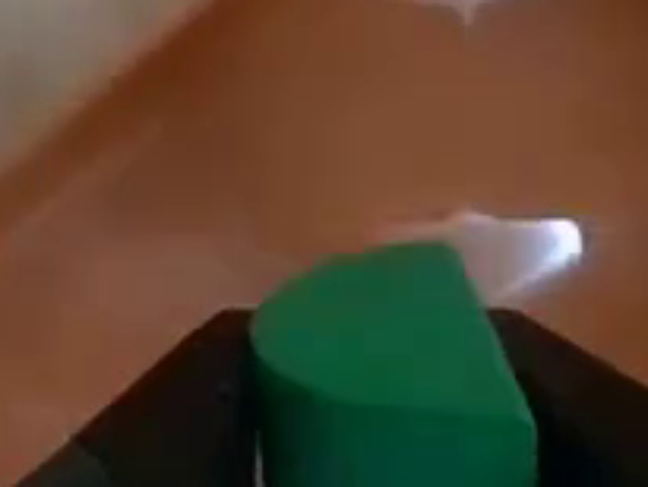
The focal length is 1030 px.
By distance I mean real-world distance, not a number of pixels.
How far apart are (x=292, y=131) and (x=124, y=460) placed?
2.99 inches

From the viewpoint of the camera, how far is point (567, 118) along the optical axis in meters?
0.142

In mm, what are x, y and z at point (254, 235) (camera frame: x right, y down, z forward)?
(-10, -1, 145)

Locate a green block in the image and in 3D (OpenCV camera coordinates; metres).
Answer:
[390,456], at (0.005, 0.016, 0.079)

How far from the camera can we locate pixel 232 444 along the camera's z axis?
82 mm

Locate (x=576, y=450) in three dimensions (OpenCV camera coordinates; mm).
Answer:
(18, 15, 78)

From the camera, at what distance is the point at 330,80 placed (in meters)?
0.139

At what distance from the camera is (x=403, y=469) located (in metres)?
0.079

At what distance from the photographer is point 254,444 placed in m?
0.092

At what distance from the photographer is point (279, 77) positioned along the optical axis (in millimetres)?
138

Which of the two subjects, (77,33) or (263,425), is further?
(77,33)

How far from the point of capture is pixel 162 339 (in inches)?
5.91

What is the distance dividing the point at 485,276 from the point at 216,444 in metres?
0.079

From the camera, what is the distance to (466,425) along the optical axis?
0.079m

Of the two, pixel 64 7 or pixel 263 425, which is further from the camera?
pixel 64 7
